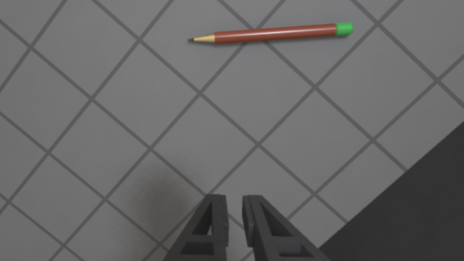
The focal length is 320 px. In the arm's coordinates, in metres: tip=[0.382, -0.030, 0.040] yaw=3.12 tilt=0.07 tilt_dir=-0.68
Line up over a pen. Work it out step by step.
Pen: pixel (276, 33)
Going straight down, the gripper lands at: (228, 119)
Gap right in the image ≈ 0.030 m
Gap up in the image ≈ 0.061 m
Image right, in the arm's axes = (cos(yaw), sin(yaw)) = (cos(3.12), sin(3.12)) = (-1.000, 0.022)
Image up, in the arm's axes = (-sin(yaw), cos(yaw)) = (-0.022, -1.000)
Move = gap right × image right + gap up × image up = 0.030 × (-1.000, 0.022) + 0.061 × (-0.022, -1.000) = (-0.031, -0.060) m
Goal = tip + move = (0.382, -0.030) + (-0.031, -0.060) = (0.351, -0.090) m
Length of the move = √((-0.031)² + (-0.060)²) = 0.068 m
Lined up before the move (within 0.02 m)? 0.068 ≥ 0.02, so no
